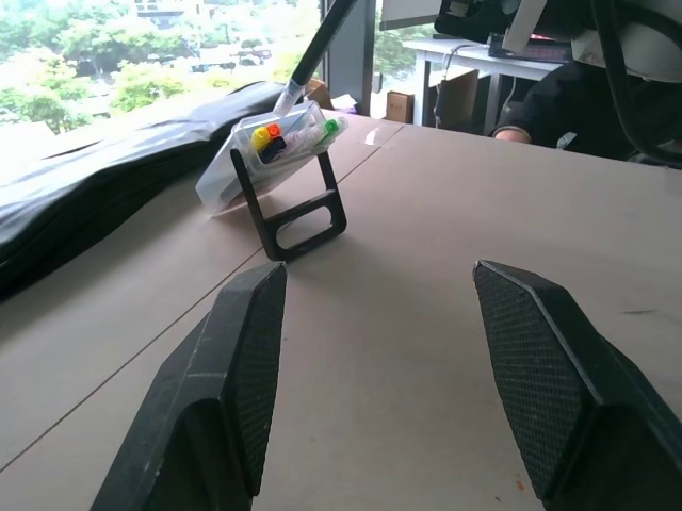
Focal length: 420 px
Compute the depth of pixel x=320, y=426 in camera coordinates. Its depth is about 0.216 m.
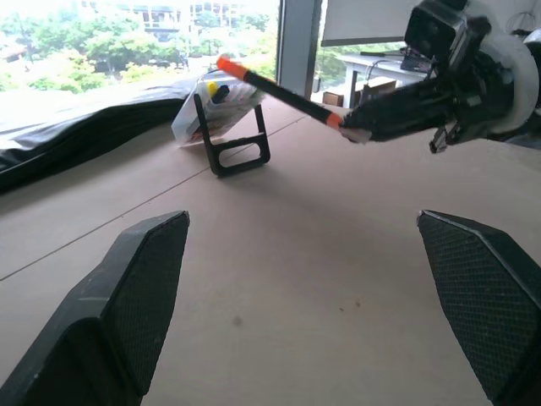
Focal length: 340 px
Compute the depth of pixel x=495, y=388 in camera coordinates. Its depth is about 0.065 m.
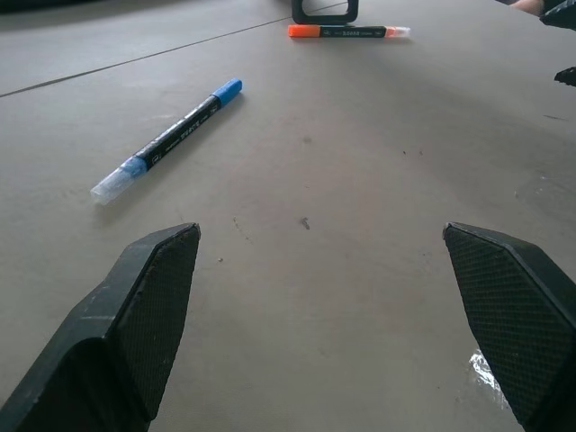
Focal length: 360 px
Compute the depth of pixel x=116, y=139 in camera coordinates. Its depth is about 0.218 m.
